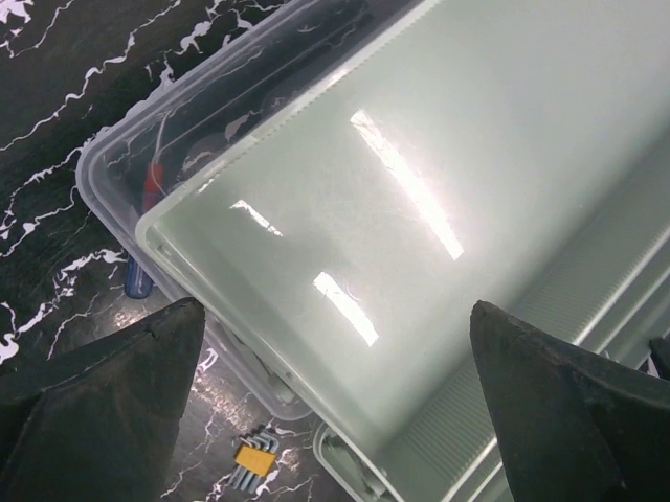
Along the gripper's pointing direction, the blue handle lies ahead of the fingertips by 0.125 m.
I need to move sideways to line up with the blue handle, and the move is 0.157 m to the left.
